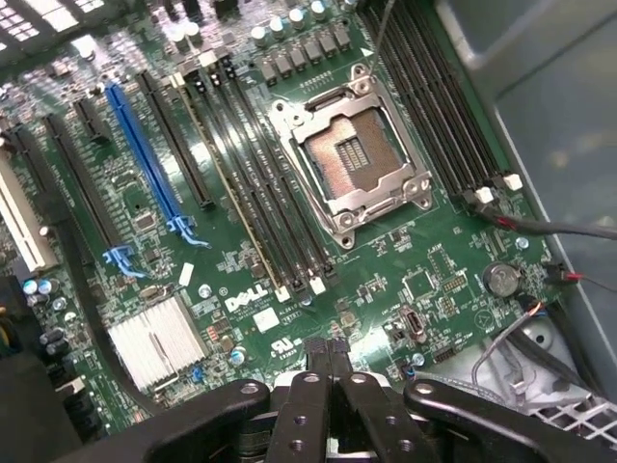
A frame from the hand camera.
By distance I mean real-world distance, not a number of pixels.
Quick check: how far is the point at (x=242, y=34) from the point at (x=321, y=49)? 5.1 cm
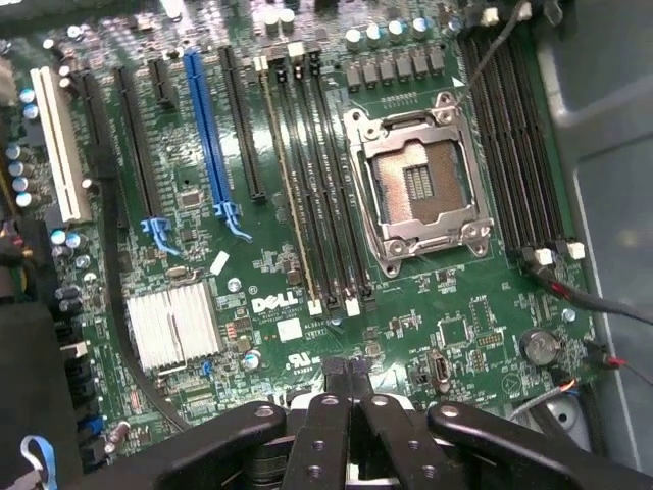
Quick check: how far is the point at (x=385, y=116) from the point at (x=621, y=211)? 14.1 cm
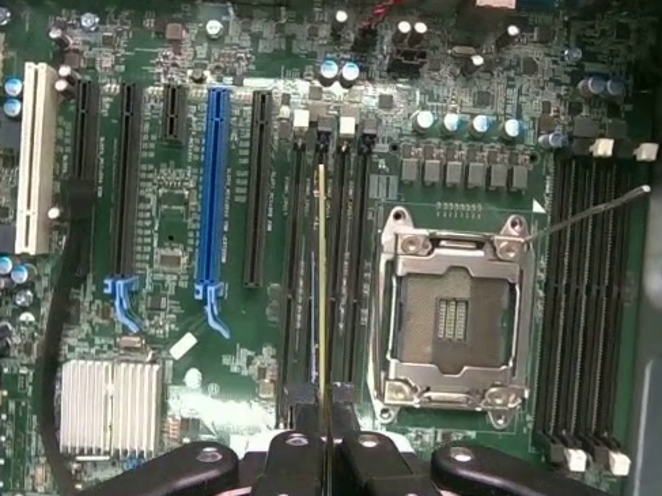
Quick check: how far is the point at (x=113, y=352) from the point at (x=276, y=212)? 10.3 cm
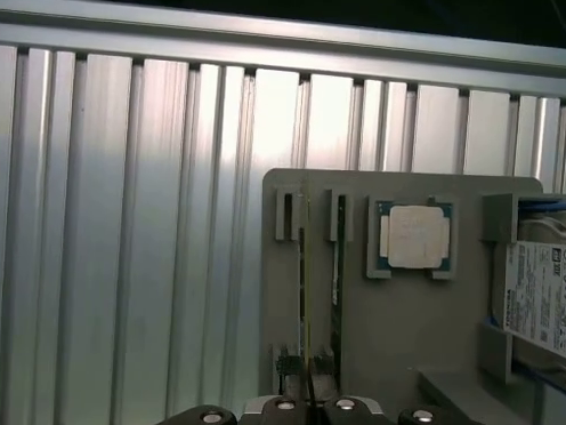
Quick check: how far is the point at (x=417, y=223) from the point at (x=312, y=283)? 8.4 cm
